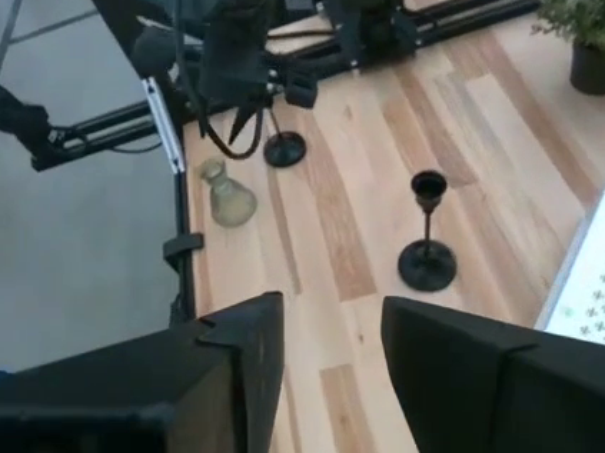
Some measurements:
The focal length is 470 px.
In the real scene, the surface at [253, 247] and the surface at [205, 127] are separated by 0.19 metres, point to point.
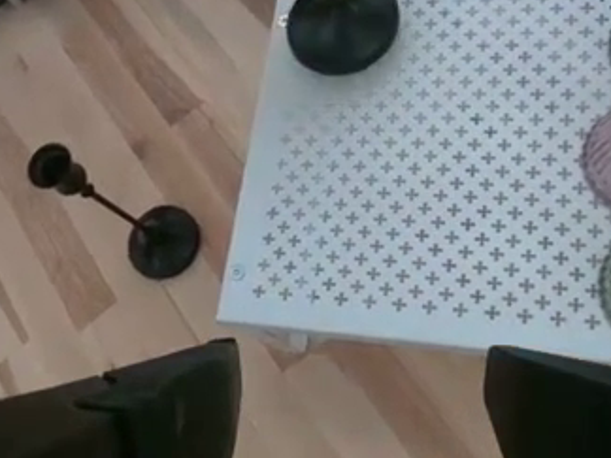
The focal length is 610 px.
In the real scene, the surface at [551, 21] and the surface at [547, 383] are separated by 0.33 metres, point to point.
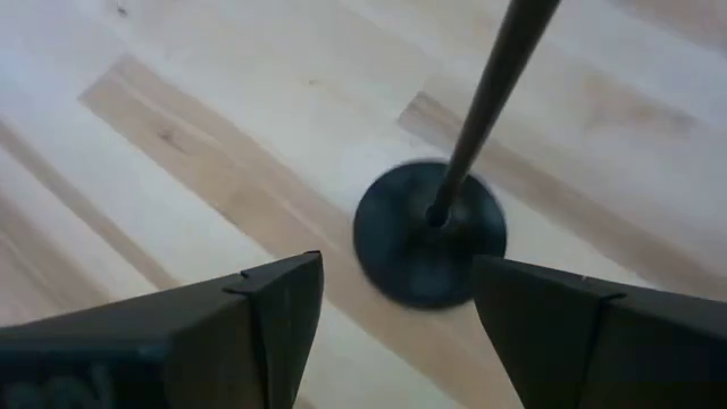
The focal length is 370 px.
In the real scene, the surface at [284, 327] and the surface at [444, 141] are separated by 0.14 metres, point to point.
